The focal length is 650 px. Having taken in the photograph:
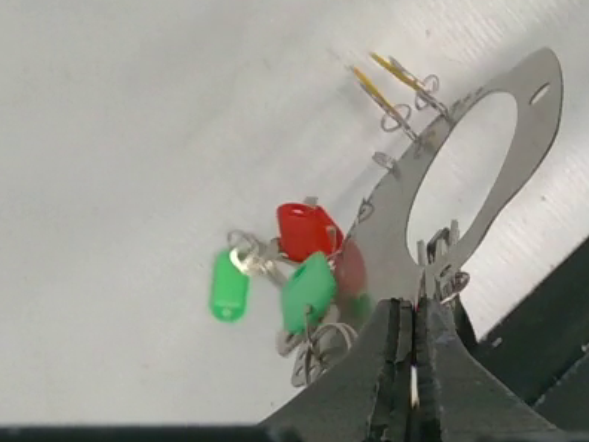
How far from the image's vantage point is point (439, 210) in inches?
16.47

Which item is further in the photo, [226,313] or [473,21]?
[226,313]

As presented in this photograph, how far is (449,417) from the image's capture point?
7.8 centimetres

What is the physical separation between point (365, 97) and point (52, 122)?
0.638 feet

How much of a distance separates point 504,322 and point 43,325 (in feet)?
0.989

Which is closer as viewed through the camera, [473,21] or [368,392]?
[368,392]

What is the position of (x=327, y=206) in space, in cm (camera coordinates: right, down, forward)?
(2.3, -1.0, 42.6)

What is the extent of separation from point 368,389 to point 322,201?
337 millimetres

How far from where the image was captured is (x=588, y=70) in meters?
0.399

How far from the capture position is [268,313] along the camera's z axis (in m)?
0.437

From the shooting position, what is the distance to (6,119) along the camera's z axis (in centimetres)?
43.9

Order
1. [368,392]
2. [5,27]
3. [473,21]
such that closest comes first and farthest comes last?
[368,392]
[473,21]
[5,27]

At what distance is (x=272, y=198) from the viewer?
1.405ft

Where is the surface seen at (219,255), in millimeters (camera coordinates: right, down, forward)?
(-46, 22, 433)

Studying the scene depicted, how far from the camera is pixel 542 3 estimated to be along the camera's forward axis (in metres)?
0.397

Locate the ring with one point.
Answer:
(531, 124)

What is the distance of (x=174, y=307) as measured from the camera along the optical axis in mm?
442

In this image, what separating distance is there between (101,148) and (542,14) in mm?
293
